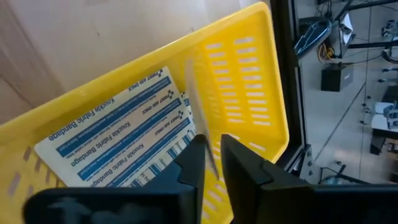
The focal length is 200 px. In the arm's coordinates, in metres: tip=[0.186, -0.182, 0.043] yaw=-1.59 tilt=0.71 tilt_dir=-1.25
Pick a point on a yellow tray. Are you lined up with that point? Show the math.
Yellow tray: at (249, 93)
Going straight down, the gripper lands at: (167, 127)
Gap right in the image ≈ 0.059 m
Gap up in the image ≈ 0.025 m
Image right, in the arm's axes = (cos(yaw), sin(yaw)) = (cos(-1.59), sin(-1.59)) = (-0.019, -1.000)
Image up, in the arm's axes = (-sin(yaw), cos(yaw)) = (1.000, -0.019)
Move = gap right × image right + gap up × image up = 0.059 × (-0.019, -1.000) + 0.025 × (1.000, -0.019) = (0.024, -0.059) m
Target = tip + move = (0.186, -0.182) + (0.024, -0.059) = (0.210, -0.241) m
Length of the move = √(0.024² + (-0.059)²) = 0.064 m
Lined up (within 0.02 m)? 0.064 ≥ 0.02, so no
